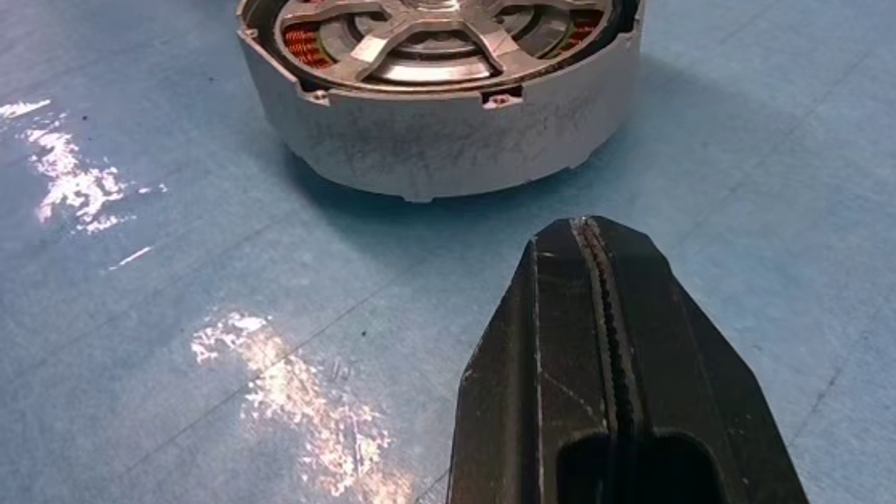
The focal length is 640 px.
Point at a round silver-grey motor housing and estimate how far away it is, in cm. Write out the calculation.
Position in the image: (444, 61)
Edges: (255, 83), (639, 37)
Size in the image = √((639 − 255)² + (83 − 37)²) = 387 px
True size ≈ 9.7 cm
Distance from the camera = focal length × true size ÷ size in the image = 640 × 9.7 ÷ 387 = 16.0 cm
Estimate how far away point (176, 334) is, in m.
0.144
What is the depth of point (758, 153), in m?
0.178
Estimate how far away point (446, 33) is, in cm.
16.0
